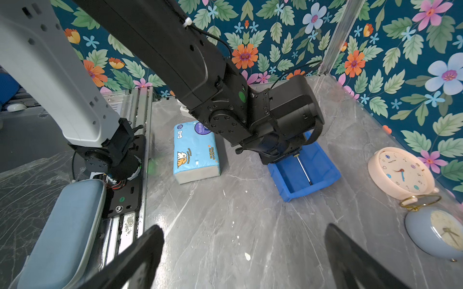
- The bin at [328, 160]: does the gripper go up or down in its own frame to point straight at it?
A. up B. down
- B
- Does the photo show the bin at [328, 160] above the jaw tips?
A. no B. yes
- B
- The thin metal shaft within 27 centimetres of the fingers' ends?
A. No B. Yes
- A
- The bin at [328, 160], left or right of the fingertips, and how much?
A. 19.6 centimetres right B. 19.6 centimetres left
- A
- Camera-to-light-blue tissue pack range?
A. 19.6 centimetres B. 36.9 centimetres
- B
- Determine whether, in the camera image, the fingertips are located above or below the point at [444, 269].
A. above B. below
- A
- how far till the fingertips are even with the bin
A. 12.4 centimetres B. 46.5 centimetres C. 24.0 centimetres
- C
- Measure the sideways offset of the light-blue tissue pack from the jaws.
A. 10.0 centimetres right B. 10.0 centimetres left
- B
